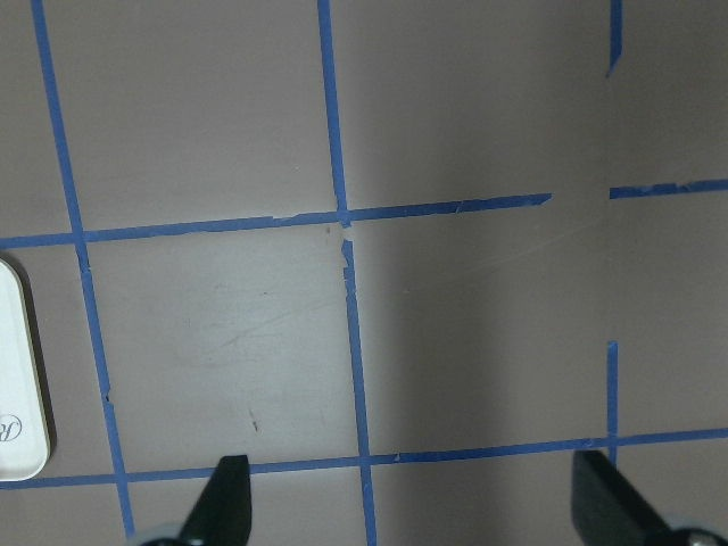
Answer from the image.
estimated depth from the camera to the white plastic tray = 510 mm.
